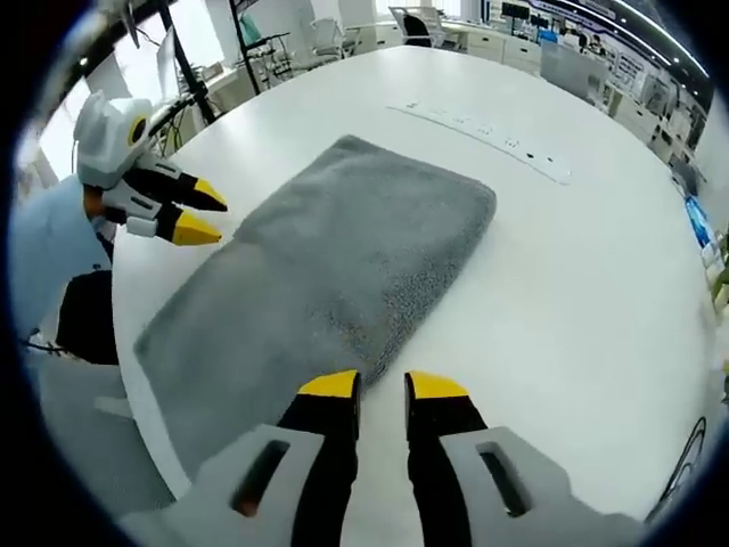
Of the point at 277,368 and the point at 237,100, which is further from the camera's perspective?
the point at 237,100

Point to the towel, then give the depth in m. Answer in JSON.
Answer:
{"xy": [329, 285], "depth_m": 0.166}

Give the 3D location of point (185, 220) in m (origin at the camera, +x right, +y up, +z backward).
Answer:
(-0.171, 0.042, -0.165)

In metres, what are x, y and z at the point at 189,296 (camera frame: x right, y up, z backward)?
(-0.177, -0.028, -0.179)

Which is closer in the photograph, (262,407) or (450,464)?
(450,464)

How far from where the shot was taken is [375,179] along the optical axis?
0.701 feet

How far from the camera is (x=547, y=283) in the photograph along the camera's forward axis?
0.16m

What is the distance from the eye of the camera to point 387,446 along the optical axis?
124 millimetres

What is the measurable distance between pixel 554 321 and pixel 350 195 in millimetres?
202

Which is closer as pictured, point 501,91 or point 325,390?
point 325,390

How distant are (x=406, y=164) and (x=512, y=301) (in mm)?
156

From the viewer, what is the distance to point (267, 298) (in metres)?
0.17

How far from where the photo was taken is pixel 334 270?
6.76 inches

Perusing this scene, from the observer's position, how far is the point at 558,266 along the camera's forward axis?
0.550ft

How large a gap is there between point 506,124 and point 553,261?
246mm

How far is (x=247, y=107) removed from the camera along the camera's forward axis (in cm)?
45.7

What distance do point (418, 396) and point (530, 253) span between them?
0.530 feet

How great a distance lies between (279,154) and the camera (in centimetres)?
29.2
